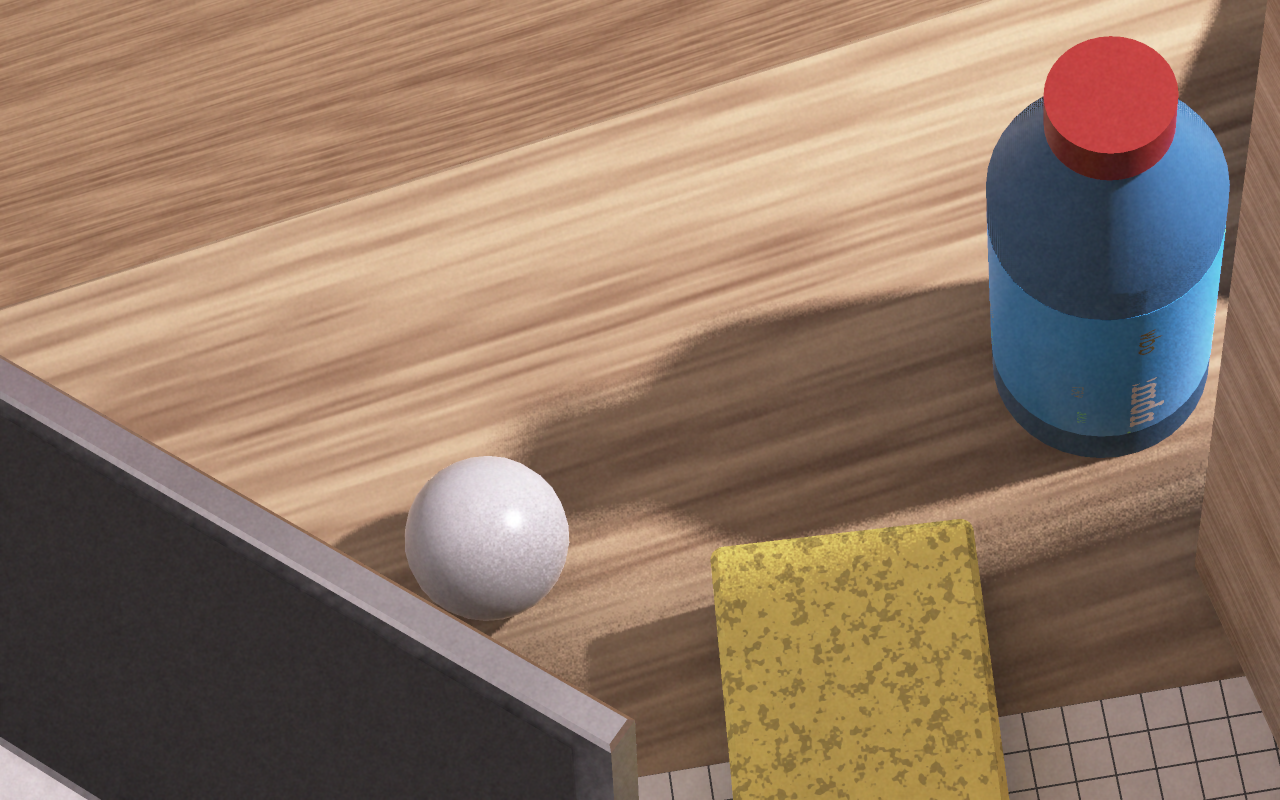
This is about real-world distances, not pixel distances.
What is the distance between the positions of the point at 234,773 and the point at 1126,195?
0.24 metres

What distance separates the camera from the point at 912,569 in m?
0.76

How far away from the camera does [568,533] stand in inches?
31.39

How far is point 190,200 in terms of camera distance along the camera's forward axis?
1.74 m

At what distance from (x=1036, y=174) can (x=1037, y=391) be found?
3.54 inches

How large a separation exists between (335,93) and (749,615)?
104.2 cm

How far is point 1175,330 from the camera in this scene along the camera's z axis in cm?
74.6

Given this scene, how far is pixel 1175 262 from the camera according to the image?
2.345ft

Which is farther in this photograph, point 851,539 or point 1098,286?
point 851,539

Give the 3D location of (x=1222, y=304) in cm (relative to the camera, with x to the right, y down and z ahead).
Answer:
(15.6, -2.6, 82.2)

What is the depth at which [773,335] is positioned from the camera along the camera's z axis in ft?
2.74

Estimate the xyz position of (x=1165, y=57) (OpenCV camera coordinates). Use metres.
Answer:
(0.147, -0.095, 0.854)

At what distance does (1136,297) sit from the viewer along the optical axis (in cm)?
72.0

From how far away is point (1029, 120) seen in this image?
2.366 feet

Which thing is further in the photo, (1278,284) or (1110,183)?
(1110,183)

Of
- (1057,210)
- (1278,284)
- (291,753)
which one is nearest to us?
(1278,284)

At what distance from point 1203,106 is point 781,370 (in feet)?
0.46
